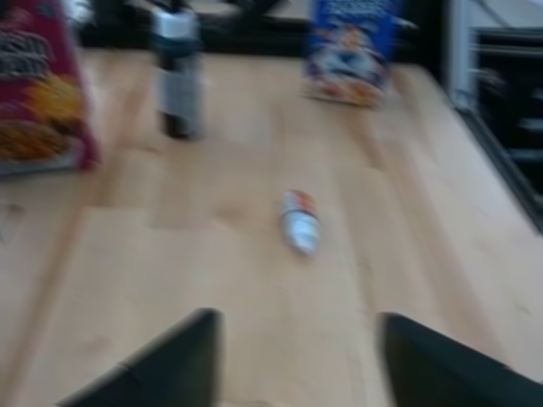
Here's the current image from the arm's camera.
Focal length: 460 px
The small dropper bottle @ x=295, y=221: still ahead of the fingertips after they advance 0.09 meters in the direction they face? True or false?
true
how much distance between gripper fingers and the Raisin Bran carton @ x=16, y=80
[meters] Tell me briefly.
Approximately 0.274 meters.
